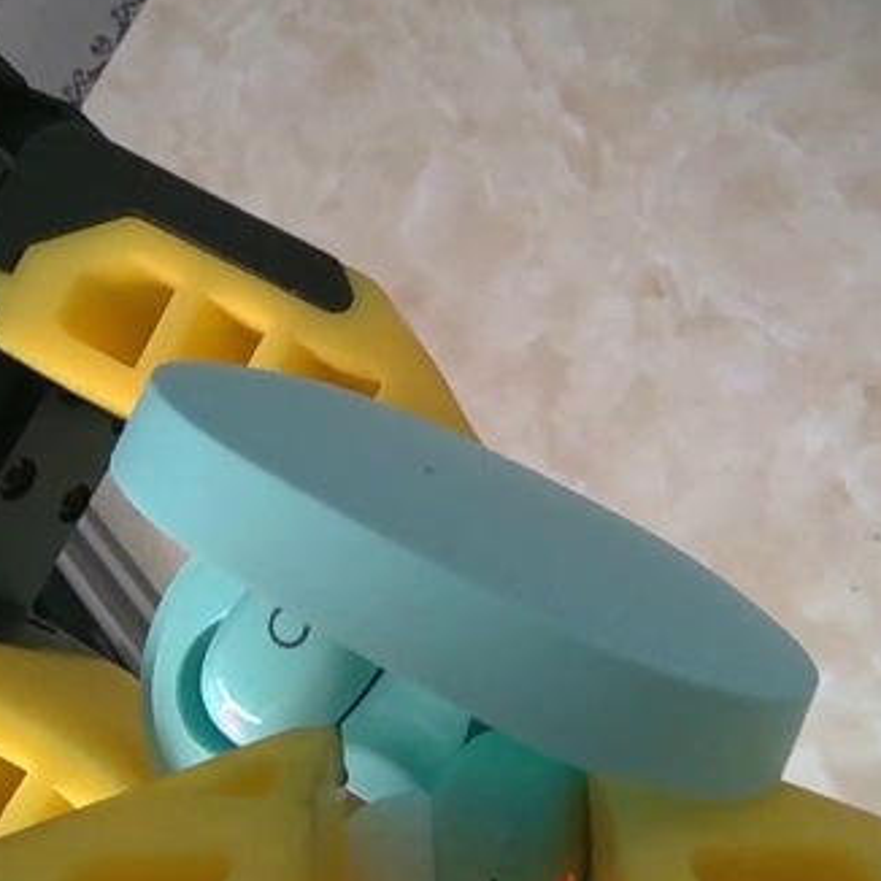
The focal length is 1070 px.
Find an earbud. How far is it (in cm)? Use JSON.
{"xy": [274, 676], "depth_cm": 10.0}
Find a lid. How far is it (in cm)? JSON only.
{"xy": [441, 558], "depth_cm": 7.4}
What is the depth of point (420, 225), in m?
0.490
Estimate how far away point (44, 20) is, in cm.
65.5
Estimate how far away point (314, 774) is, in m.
0.081
